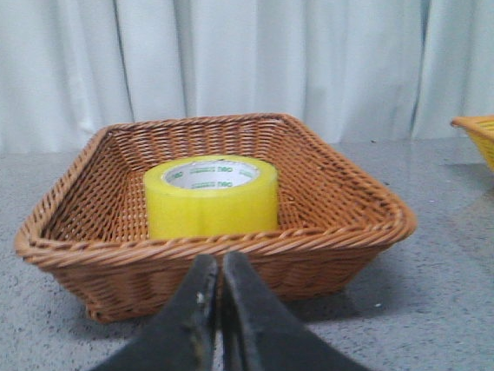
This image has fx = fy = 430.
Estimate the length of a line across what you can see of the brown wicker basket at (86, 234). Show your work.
Actual size: about 24.1 cm
Edge pixels: (17, 234), (387, 190)
Apparent size = sqrt((387 - 17)^2 + (234 - 190)^2) = 373 px
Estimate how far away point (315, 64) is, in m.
0.65
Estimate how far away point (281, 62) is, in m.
0.64
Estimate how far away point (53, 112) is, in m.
0.65
